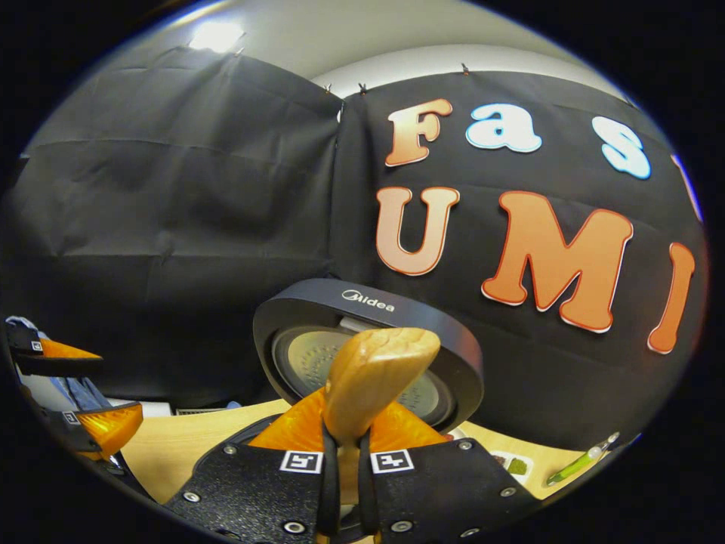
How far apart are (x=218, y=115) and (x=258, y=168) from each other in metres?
0.296

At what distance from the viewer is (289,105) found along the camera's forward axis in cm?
77.6

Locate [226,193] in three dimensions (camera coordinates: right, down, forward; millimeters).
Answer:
(-452, -307, 682)

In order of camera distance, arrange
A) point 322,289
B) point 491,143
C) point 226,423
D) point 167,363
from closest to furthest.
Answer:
point 322,289, point 226,423, point 491,143, point 167,363

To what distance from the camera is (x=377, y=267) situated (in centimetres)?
81.1

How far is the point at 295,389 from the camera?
23.0 cm

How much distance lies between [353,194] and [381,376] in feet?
3.025

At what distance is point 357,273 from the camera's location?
0.891 m

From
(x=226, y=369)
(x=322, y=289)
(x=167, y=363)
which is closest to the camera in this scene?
(x=322, y=289)

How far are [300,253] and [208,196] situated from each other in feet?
1.397

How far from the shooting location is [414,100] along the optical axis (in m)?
0.703

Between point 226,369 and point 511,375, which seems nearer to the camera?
point 511,375

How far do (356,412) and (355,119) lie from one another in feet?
3.958

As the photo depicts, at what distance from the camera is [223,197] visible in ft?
2.234

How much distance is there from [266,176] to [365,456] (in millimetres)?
932

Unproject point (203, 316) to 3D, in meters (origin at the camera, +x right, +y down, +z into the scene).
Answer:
(-0.580, 0.183, 0.736)

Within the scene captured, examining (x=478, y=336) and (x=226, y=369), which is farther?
(x=226, y=369)

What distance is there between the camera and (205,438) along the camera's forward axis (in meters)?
0.364

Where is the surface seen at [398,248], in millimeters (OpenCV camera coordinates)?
(114, -85, 754)

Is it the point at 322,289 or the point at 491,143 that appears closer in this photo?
the point at 322,289

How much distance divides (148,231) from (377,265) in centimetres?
77.5

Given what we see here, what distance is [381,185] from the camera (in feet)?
2.673

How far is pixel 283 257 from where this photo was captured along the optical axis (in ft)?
2.835
